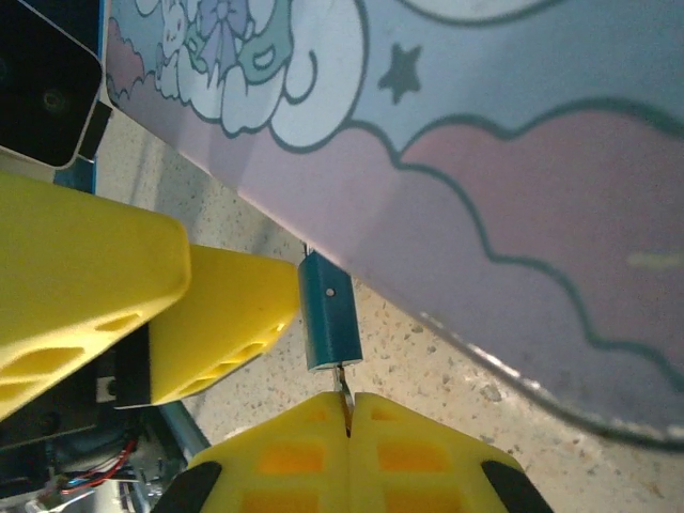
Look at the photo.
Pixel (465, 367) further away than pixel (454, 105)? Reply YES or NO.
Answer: YES
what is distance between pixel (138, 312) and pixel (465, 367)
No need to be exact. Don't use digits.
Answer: Nine centimetres
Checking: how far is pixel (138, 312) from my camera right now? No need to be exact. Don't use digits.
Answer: Seven centimetres
